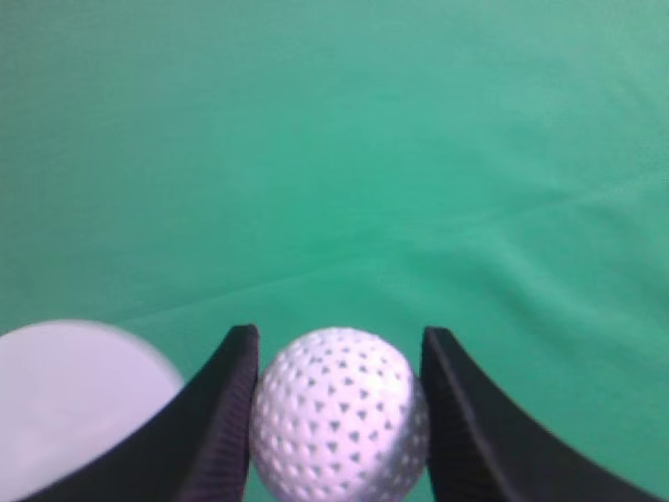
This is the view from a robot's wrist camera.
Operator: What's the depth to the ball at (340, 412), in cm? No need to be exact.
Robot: 10
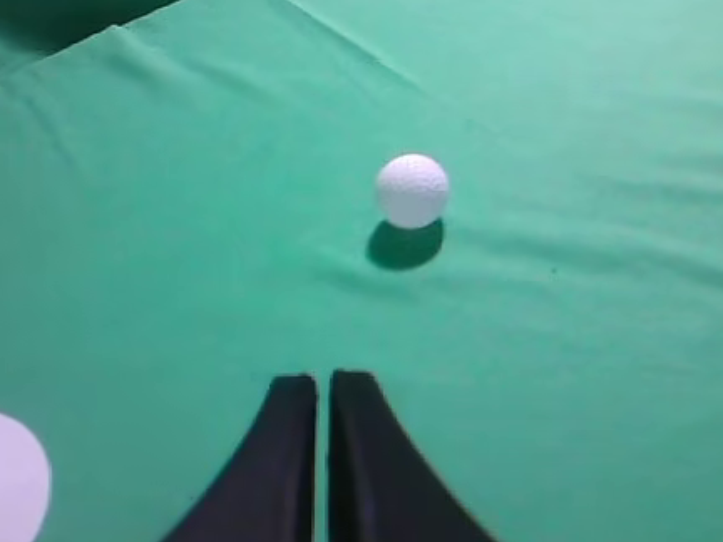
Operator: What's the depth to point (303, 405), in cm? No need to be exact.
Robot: 11
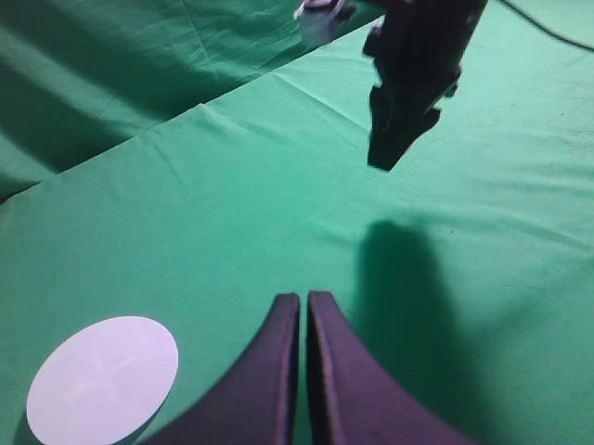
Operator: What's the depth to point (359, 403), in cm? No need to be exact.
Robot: 7
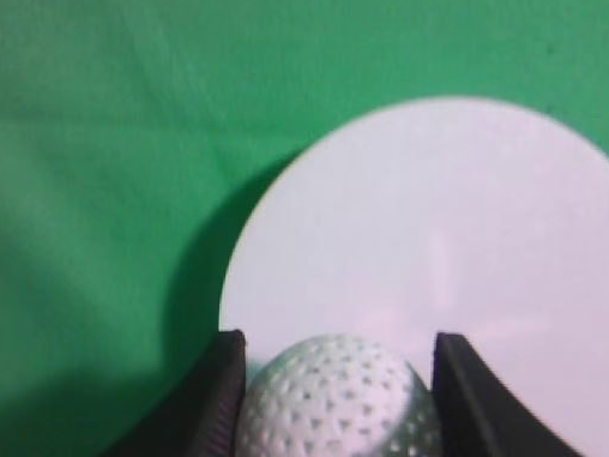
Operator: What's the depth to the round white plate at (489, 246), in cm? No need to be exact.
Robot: 15
